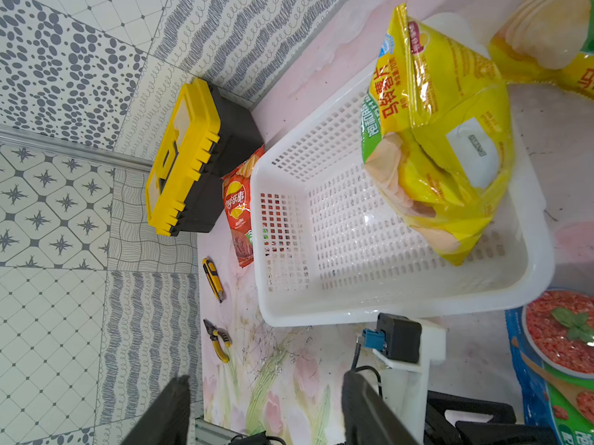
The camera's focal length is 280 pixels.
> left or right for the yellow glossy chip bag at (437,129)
right
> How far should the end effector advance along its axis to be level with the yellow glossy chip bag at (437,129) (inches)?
roughly 6.4 inches
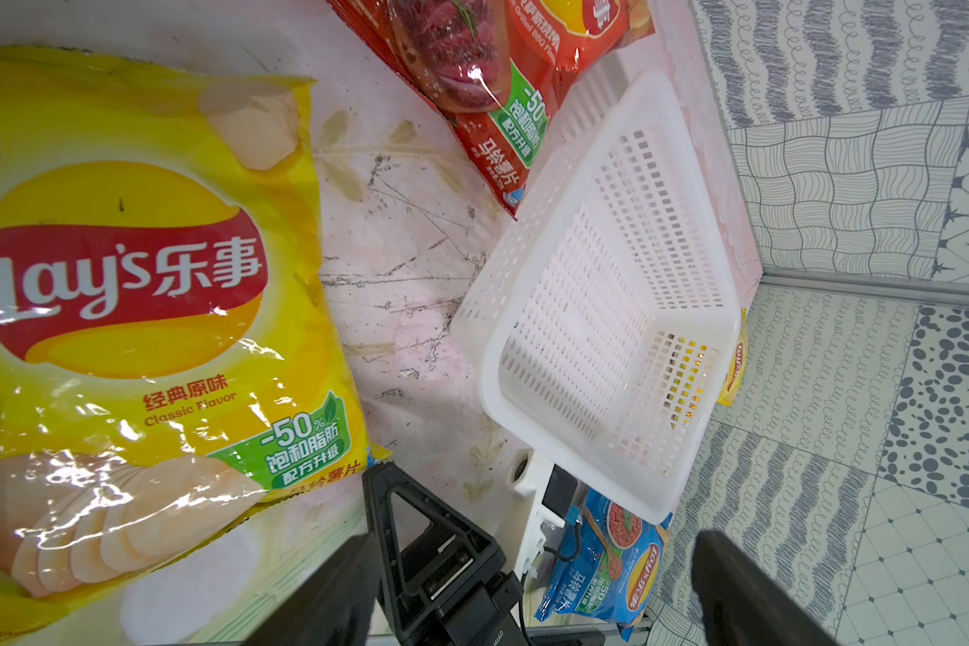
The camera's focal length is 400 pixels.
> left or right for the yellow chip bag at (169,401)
left
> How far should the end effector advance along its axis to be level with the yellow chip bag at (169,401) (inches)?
roughly 2.7 inches
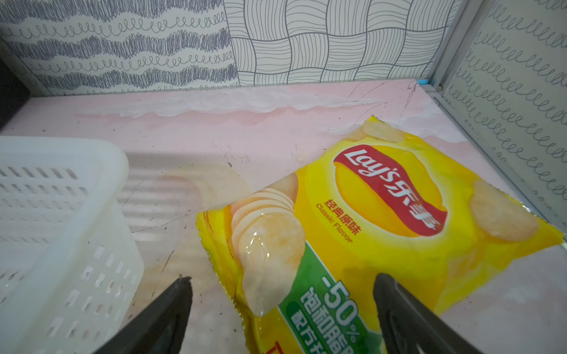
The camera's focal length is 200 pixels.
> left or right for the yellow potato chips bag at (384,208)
right
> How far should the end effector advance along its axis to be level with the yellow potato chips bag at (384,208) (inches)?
roughly 1.6 inches
